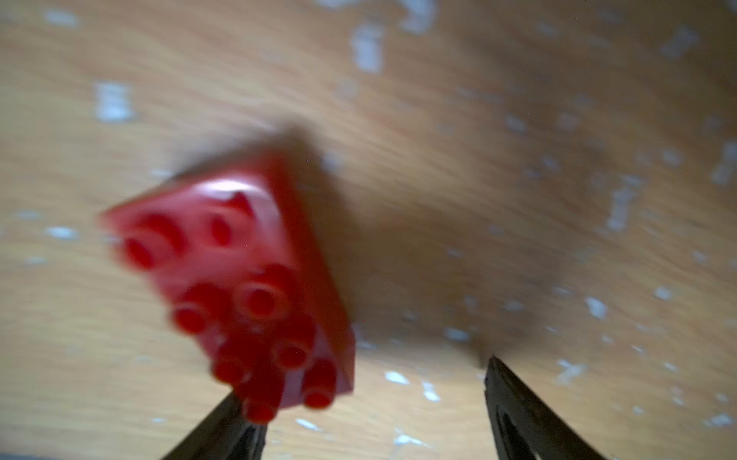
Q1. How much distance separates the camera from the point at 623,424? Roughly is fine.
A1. 122 millimeters.

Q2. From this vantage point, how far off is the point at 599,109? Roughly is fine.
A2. 62 millimeters.

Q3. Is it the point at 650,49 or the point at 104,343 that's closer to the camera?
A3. The closer one is the point at 650,49.

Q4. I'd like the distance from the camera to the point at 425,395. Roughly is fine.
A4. About 106 millimeters.

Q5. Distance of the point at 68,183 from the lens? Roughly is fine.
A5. About 63 millimeters from the camera.

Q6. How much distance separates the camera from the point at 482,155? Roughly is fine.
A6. It's 66 millimeters away.

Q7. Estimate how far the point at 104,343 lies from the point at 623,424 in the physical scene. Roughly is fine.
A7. Straight line: 218 millimeters.

